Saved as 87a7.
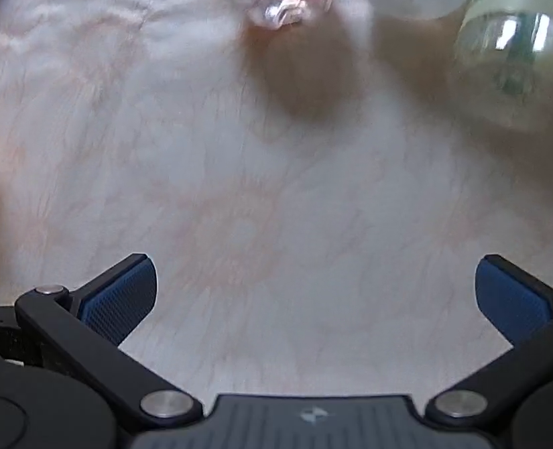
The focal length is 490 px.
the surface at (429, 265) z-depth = 21 cm
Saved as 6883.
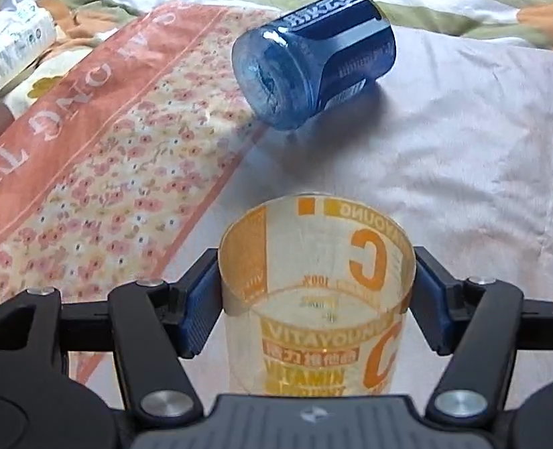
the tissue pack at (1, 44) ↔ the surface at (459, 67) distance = 67 cm
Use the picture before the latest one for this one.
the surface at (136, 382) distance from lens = 7 cm
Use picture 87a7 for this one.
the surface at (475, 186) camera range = 21 cm
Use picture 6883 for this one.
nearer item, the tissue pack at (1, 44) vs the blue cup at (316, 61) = the blue cup
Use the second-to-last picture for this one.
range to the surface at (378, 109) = 23 cm
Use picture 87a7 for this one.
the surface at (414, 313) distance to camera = 20 cm
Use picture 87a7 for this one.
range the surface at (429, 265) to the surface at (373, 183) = 4 cm
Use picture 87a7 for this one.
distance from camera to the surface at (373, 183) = 22 cm
